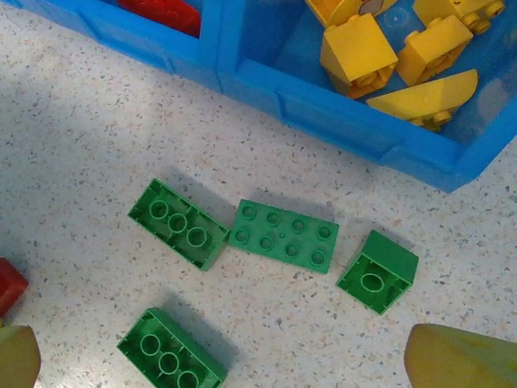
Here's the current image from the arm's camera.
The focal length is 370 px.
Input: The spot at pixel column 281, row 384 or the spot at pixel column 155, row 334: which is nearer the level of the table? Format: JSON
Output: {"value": "spot at pixel column 281, row 384"}
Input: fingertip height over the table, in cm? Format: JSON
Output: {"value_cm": 15}
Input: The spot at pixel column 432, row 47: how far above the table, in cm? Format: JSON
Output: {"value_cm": 3}
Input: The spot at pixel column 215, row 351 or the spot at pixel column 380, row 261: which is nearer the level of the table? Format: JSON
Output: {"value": "spot at pixel column 215, row 351"}
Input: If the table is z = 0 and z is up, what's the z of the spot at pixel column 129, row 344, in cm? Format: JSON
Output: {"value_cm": 2}
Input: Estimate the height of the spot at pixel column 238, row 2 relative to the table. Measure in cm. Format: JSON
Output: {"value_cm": 9}
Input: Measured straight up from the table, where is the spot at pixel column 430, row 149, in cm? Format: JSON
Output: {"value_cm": 6}
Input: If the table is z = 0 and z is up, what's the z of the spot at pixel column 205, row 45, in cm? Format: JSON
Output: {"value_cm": 6}
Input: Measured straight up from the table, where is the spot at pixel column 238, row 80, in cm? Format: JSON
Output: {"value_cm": 5}
